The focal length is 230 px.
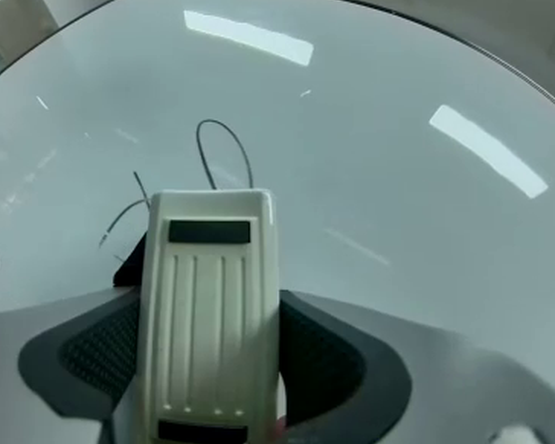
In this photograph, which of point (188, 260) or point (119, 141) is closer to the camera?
point (188, 260)

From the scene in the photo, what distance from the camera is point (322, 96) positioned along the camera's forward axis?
19.5cm

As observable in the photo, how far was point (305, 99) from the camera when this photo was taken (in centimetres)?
19.1

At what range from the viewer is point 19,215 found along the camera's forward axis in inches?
4.42

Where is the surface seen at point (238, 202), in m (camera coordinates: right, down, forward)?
(-0.016, -0.008, 0.093)

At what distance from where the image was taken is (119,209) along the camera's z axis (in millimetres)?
129

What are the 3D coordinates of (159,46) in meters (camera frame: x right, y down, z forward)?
(-0.150, -0.239, 0.228)

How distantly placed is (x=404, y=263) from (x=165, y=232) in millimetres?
133

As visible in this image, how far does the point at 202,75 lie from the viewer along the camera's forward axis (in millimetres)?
198

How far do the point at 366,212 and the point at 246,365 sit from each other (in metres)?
0.111

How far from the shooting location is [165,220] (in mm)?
85

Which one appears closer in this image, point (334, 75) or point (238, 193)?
point (238, 193)

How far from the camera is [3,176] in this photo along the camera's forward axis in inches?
4.89

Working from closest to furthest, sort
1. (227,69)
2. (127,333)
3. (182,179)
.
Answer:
(127,333) → (182,179) → (227,69)

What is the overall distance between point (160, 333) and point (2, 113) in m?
0.420

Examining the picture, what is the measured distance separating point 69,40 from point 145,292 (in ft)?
1.865

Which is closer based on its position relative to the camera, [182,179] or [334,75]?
[182,179]

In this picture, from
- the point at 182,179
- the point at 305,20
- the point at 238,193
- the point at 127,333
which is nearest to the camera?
the point at 127,333

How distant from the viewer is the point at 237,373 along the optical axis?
0.252 feet

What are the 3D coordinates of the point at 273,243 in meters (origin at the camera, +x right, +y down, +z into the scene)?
(-0.001, 0.008, 0.093)

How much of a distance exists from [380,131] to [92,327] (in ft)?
0.707

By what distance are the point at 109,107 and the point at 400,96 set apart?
0.296m

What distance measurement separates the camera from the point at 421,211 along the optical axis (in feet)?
0.509
